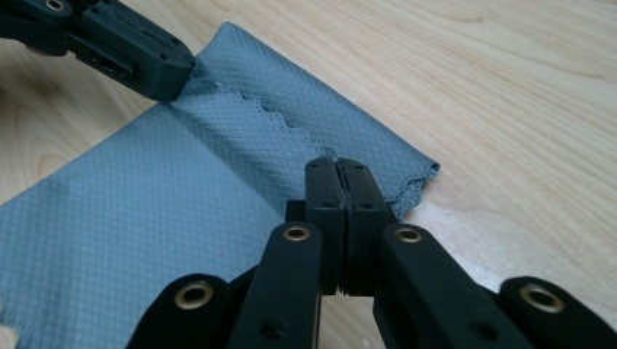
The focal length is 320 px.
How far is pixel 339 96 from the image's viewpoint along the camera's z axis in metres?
0.139

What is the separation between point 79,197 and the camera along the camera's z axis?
0.403 feet

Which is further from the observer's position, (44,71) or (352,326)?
(44,71)

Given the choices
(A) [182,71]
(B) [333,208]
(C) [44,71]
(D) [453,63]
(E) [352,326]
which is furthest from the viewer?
(C) [44,71]

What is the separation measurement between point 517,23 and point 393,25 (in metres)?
0.068

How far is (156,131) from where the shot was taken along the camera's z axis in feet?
0.465

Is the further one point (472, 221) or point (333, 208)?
point (472, 221)

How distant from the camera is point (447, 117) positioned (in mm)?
147

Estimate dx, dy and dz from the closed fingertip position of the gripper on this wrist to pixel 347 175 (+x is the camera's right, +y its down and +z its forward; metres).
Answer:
(0.002, -0.006, -0.024)

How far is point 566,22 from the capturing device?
0.173 meters

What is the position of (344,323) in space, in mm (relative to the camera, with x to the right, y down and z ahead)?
(12, 51, 109)

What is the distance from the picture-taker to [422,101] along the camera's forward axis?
0.153 meters

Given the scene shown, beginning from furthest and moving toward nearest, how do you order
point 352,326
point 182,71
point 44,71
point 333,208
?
1. point 44,71
2. point 182,71
3. point 352,326
4. point 333,208

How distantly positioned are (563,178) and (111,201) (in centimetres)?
18.1

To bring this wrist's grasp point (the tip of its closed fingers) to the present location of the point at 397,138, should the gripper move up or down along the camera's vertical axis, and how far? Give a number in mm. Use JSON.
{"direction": "up", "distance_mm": 21}

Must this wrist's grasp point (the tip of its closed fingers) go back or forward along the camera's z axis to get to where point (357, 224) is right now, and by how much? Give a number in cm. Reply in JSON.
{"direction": "back", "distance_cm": 3.9}

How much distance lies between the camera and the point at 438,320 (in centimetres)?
4.6

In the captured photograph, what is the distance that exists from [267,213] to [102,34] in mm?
95

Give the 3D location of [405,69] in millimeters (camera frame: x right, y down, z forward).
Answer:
(51, -55, 165)

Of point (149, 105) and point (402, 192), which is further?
point (149, 105)

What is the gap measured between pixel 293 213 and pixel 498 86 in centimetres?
13.2

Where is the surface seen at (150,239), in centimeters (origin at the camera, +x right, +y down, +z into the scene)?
(-5.5, 2.3, 11.0)

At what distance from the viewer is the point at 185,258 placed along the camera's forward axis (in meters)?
0.105

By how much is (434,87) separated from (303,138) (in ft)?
0.264

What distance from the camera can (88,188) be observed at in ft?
0.411

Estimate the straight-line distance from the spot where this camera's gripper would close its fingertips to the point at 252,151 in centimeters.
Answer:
3.5

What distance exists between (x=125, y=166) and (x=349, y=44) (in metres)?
0.129
